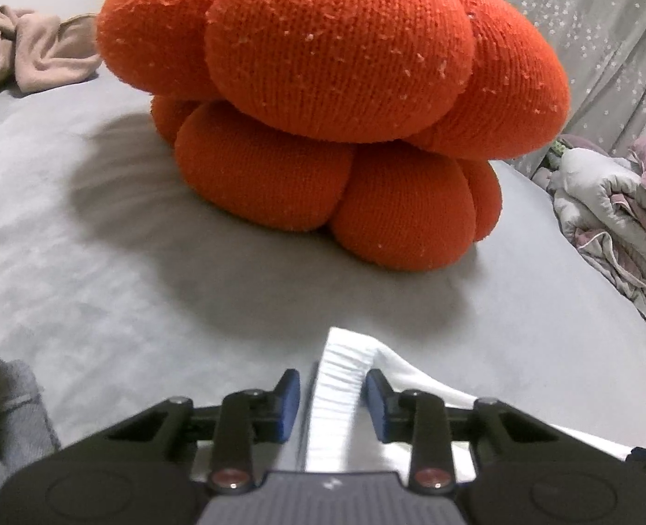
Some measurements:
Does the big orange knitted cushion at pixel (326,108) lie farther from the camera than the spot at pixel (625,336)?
Nope.
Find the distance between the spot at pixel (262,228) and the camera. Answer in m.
0.238 m.
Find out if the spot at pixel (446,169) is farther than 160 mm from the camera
Yep.
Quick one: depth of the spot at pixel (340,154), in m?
0.207 m.
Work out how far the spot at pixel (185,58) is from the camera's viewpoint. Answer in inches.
5.0 in.
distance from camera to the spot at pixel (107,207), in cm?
19.5 cm.
